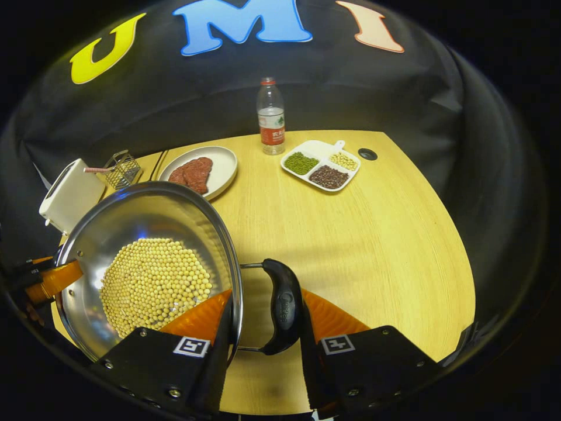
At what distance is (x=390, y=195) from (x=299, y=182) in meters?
0.205

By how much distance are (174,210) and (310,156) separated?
1.124 ft

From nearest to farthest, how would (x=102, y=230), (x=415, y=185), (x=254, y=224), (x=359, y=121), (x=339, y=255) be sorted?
(x=102, y=230), (x=339, y=255), (x=254, y=224), (x=415, y=185), (x=359, y=121)

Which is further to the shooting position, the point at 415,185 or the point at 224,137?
the point at 224,137

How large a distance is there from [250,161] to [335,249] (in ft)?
1.015

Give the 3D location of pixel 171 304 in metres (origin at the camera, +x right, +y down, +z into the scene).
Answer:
(-0.114, 0.115, 0.152)

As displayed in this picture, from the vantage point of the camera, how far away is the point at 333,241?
0.998 feet

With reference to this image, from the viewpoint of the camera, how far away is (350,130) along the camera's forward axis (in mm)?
538

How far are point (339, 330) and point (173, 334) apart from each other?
0.083 metres

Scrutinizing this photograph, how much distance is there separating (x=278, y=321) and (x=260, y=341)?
0.169 meters

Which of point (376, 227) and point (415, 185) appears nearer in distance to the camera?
point (376, 227)

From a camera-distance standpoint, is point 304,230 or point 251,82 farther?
point 251,82

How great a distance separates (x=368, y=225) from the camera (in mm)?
319

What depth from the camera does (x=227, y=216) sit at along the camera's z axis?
350 mm

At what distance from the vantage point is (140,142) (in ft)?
1.520

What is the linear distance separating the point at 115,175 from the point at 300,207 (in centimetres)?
51.8

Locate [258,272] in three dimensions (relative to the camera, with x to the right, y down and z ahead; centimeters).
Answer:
(-3.3, 10.8, 27.1)

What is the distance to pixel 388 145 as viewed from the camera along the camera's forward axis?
1.587 ft

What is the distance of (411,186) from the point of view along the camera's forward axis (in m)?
0.375

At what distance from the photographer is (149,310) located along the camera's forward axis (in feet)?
0.468

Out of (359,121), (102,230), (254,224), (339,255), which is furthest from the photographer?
(359,121)

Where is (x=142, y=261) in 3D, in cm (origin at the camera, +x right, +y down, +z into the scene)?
(-17.3, 7.3, 18.3)

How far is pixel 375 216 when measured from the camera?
1.084 feet
